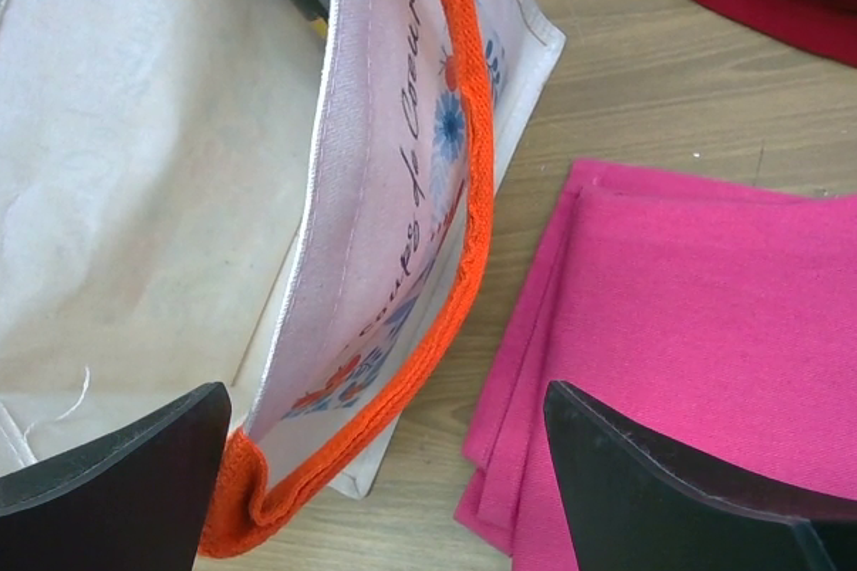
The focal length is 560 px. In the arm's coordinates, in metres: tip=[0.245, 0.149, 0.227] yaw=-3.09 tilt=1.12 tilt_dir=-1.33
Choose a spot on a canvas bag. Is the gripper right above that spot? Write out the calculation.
Canvas bag: at (161, 235)
Spot straight below the gripper: (517, 419)
Offset right in the picture ≈ -0.183 m
Offset up in the picture ≈ 0.108 m
Picture right, in the arm's axes = (cos(yaw), sin(yaw)) = (cos(-3.09), sin(-3.09)) = (-0.999, -0.052)
Picture up, in the arm's axes = (-sin(yaw), cos(yaw)) = (0.052, -0.999)
Move = offset right · picture right + offset up · picture up = -0.183 · (-0.999, -0.052) + 0.108 · (0.052, -0.999) = (0.188, -0.098) m
Goal = tip + move = (0.245, 0.149) + (0.188, -0.098) = (0.433, 0.051) m
Length of the move = √(0.188² + (-0.098)²) = 0.212 m
Lined up (within 0.02 m)? 0.212 ≥ 0.02, so no
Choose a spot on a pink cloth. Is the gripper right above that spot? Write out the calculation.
Pink cloth: at (691, 298)
Spot straight below the gripper: (517, 419)
Offset right in the picture ≈ 0.095 m
Offset up in the picture ≈ 0.059 m
Picture right, in the arm's axes = (cos(yaw), sin(yaw)) = (cos(-3.09), sin(-3.09)) = (-0.999, -0.052)
Picture up, in the arm's axes = (-sin(yaw), cos(yaw)) = (0.052, -0.999)
Move = offset right · picture right + offset up · picture up = 0.095 · (-0.999, -0.052) + 0.059 · (0.052, -0.999) = (-0.092, -0.064) m
Goal = tip + move = (0.245, 0.149) + (-0.092, -0.064) = (0.153, 0.085) m
Length of the move = √((-0.092)² + (-0.064)²) = 0.112 m
Lined up (within 0.02 m)? 0.112 ≥ 0.02, so no
